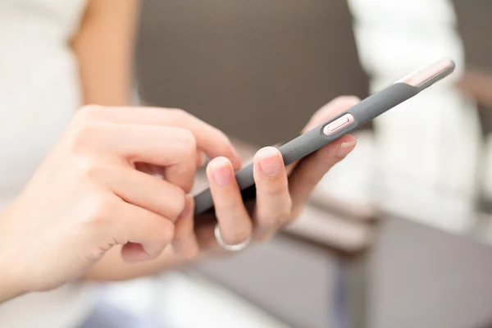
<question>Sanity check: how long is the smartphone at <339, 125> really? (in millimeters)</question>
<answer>around 131 mm</answer>
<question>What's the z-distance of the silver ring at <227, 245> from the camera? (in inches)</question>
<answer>around 15.8 in</answer>
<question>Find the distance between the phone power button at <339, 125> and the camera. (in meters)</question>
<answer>around 0.324 m</answer>
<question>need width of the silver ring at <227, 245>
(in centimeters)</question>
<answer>around 2.0 cm</answer>
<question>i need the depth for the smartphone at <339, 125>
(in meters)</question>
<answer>around 0.324 m</answer>
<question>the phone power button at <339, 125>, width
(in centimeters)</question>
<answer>around 0.5 cm</answer>
